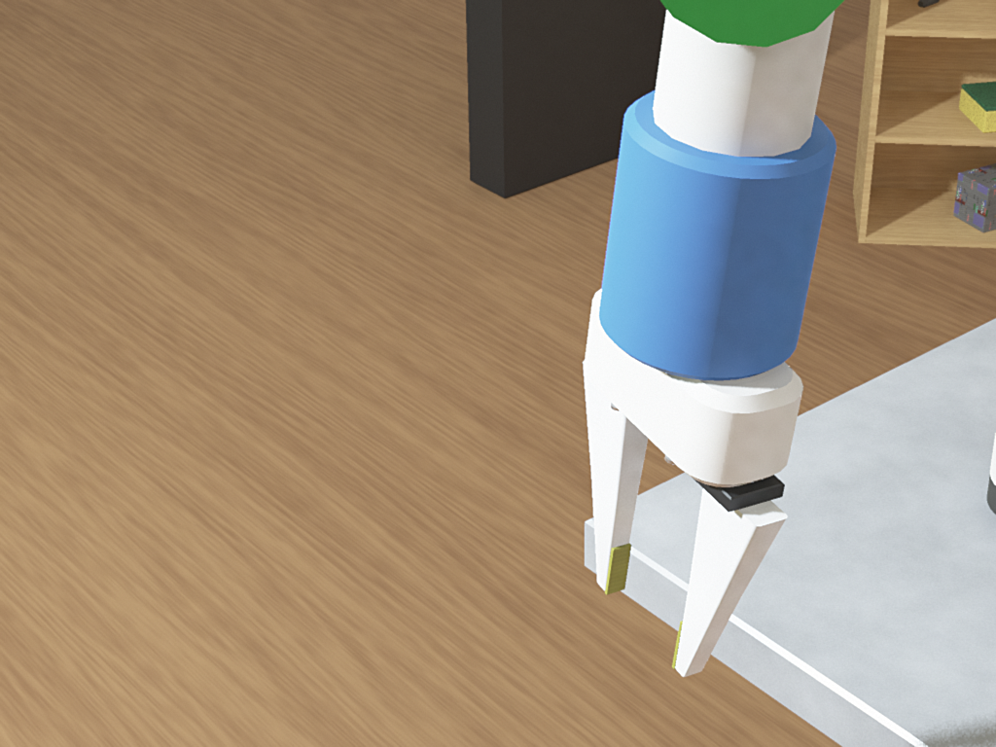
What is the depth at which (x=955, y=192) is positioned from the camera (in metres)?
2.67

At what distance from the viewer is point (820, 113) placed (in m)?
2.94

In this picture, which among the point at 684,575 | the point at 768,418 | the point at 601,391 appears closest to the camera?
the point at 768,418

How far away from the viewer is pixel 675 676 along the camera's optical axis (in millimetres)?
1771

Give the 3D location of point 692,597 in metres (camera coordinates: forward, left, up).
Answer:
(0.639, -0.067, -0.077)

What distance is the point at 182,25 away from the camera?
3.33 meters

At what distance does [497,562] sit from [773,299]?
1.38 m

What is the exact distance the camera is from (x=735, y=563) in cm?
60.9

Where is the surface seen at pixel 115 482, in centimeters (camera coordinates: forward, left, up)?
(207.0, 42.9, -12.3)

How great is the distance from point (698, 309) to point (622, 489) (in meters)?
0.12

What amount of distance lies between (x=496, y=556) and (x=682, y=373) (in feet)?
4.50

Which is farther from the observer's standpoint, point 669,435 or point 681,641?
point 681,641

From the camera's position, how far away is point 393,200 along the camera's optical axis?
8.820 ft

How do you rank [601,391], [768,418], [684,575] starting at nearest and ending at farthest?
[768,418] → [601,391] → [684,575]

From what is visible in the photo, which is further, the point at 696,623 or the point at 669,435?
the point at 696,623

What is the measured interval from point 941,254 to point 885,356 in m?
0.30

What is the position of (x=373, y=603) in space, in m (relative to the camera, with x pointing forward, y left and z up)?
(1.875, 0.127, -0.233)

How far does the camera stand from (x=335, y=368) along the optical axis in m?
2.28

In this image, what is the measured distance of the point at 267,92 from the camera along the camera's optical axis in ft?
10.01

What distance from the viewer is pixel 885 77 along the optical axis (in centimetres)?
259.5

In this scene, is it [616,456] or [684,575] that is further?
[684,575]

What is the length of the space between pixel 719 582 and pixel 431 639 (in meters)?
1.23

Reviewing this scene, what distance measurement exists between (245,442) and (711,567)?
5.114 feet
